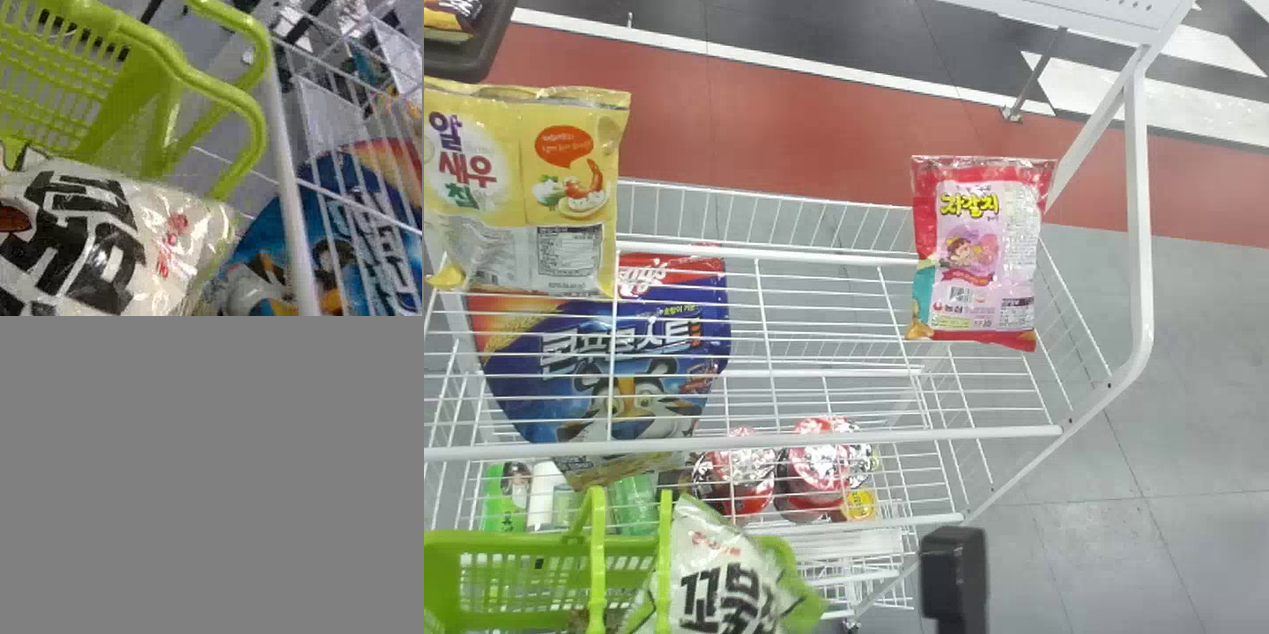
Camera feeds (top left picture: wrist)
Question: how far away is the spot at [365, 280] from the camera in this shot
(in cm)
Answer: Looks like 43.2cm.

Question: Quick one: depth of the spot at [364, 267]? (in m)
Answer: I'd say 0.438m.

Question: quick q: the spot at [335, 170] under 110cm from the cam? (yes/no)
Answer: Yes

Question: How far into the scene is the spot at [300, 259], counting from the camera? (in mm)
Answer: I'd estimate 290mm.

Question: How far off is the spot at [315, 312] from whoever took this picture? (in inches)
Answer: It's roughly 10.6in from the lens.

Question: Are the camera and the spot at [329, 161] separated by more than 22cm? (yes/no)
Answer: Yes

